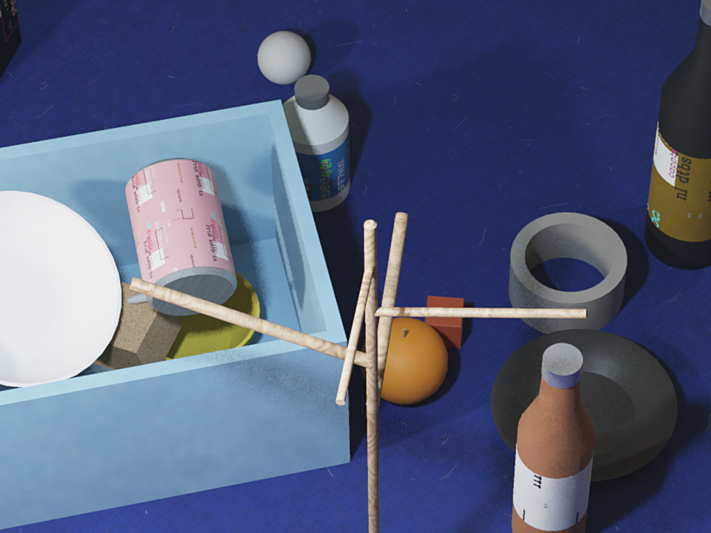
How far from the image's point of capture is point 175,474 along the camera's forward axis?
6.855 ft

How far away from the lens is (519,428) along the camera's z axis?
1.98 m

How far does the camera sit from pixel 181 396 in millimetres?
2007

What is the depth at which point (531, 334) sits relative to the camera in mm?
2212

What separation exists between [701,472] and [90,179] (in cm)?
56.7

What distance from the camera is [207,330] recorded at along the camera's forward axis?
2210 millimetres

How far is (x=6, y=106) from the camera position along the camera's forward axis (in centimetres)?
238.3

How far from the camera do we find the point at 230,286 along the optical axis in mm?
2048

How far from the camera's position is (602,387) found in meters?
2.17

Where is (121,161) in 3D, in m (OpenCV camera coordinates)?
(-0.197, -0.089, 2.152)

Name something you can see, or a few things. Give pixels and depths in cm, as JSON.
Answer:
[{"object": "plate", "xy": [609, 393], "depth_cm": 216.7}, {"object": "bottle", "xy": [320, 141], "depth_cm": 222.8}]

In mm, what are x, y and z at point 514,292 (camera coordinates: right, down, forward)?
(137, 23, 2212)

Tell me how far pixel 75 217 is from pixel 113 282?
0.206 ft

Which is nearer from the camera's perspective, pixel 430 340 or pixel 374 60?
pixel 430 340

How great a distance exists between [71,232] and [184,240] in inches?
4.76

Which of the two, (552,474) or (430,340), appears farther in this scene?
(430,340)

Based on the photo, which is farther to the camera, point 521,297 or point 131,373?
point 521,297

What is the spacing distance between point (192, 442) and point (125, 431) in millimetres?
61
